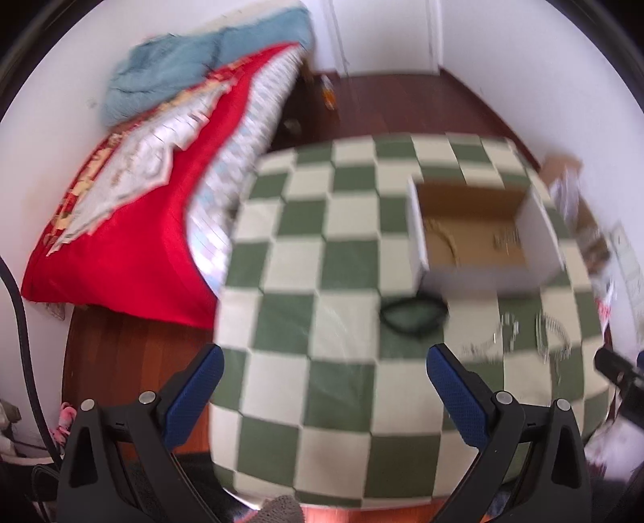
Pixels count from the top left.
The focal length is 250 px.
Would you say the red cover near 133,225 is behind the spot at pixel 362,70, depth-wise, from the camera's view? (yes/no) No.
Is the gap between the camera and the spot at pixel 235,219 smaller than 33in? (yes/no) Yes.
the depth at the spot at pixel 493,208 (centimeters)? Looks like 26.8cm.
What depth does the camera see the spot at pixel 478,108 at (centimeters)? Maybe 114.8cm.
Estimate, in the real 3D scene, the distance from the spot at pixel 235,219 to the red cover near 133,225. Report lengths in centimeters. Looks like 22.0cm.
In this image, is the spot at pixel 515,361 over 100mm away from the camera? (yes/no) Yes.
